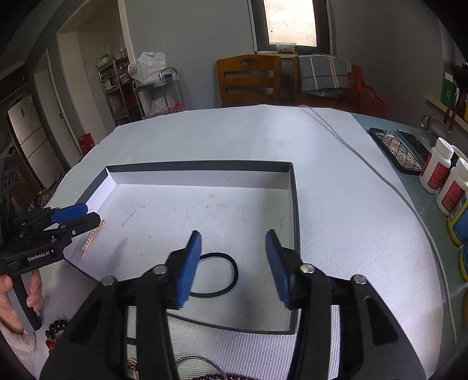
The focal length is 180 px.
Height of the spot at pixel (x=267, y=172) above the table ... 2.7 centimetres
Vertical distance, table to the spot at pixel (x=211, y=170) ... 2.7 centimetres
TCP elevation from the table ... 4.5 centimetres
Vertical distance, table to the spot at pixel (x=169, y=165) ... 3.7 centimetres
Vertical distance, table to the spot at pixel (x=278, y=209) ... 0.0 centimetres
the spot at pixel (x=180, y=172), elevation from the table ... 2.5 centimetres
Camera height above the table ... 16.1 centimetres
